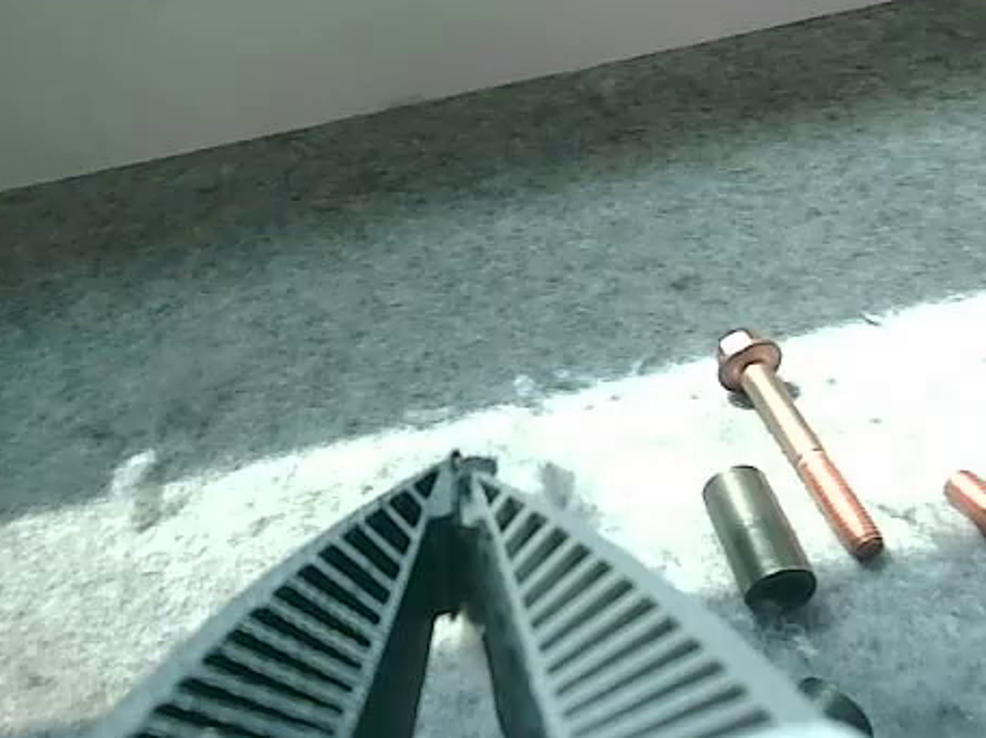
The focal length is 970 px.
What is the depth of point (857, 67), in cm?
42.8
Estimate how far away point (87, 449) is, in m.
0.308
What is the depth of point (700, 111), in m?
0.418
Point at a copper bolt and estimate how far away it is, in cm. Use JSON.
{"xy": [749, 361], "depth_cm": 28.1}
